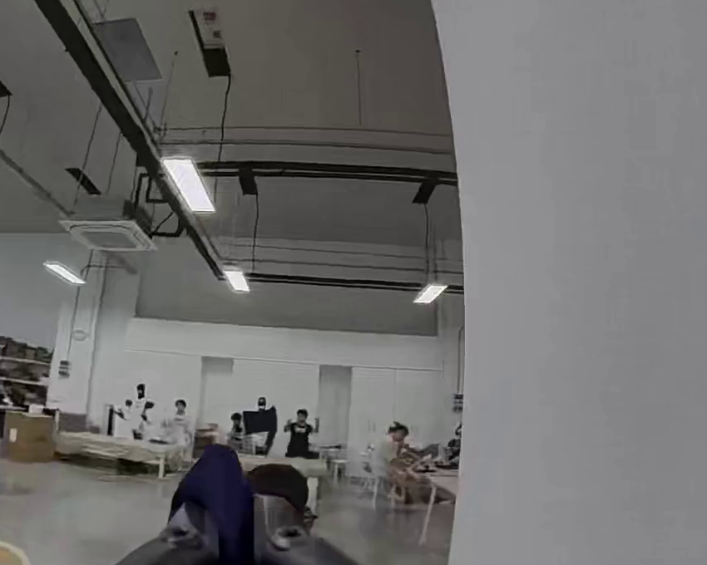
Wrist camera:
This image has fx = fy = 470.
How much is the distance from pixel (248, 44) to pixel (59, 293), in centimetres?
About 631 cm.
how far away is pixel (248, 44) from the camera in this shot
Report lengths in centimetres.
About 496 cm.
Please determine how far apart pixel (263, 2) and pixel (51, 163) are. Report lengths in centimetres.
About 515 cm.
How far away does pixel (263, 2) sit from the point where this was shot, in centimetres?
About 438 cm.
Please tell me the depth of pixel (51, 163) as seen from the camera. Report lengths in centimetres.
About 695 cm.
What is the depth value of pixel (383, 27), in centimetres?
About 479 cm.
